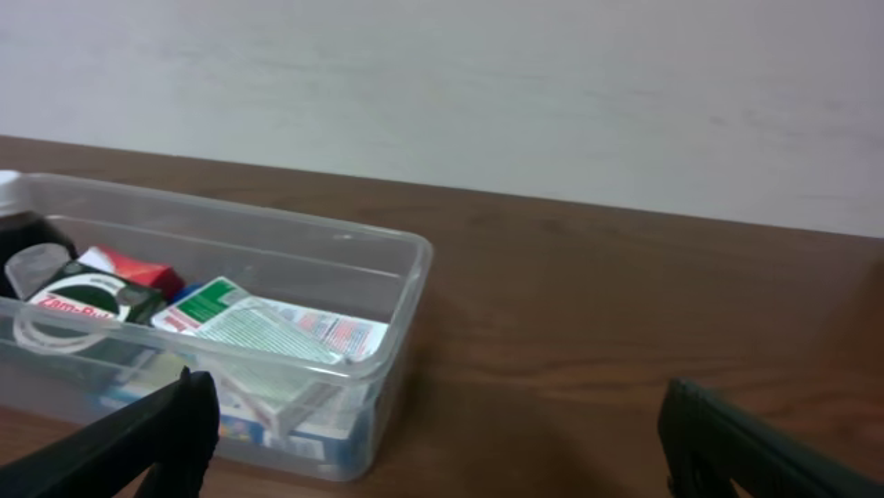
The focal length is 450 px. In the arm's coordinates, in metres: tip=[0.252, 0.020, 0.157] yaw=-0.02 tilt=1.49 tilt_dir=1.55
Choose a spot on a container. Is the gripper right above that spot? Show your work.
Container: at (329, 264)
Spot straight below the gripper: below the picture
Error right in the picture ≈ -0.074 m
Error up in the picture ≈ 0.201 m
Picture right, in the arm's axes = (cos(yaw), sin(yaw)) = (cos(-0.02), sin(-0.02)) = (1.000, -0.020)
Picture up, in the arm's axes = (-sin(yaw), cos(yaw)) = (0.020, 1.000)
Move = error right · picture right + error up · picture up = -0.074 · (1.000, -0.020) + 0.201 · (0.020, 1.000) = (-0.070, 0.202) m
Target = tip + move = (0.252, 0.020) + (-0.070, 0.202) = (0.182, 0.222) m
Distance to move = √((-0.070)² + 0.202²) = 0.214 m
Lined up (within 0.02 m)? 0.214 ≥ 0.02, so no
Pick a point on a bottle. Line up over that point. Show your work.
Bottle: at (37, 249)
Spot straight below the gripper: below the picture
Error right in the picture ≈ -0.266 m
Error up in the picture ≈ 0.190 m
Picture right, in the arm's axes = (cos(yaw), sin(yaw)) = (cos(-0.02), sin(-0.02)) = (1.000, -0.020)
Picture up, in the arm's axes = (-sin(yaw), cos(yaw)) = (0.020, 1.000)
Move = error right · picture right + error up · picture up = -0.266 · (1.000, -0.020) + 0.190 · (0.020, 1.000) = (-0.262, 0.195) m
Target = tip + move = (0.252, 0.020) + (-0.262, 0.195) = (-0.010, 0.215) m
Distance to move = √((-0.262)² + 0.195²) = 0.327 m
Lined up before moving (within 0.02 m)? 0.327 ≥ 0.02, so no
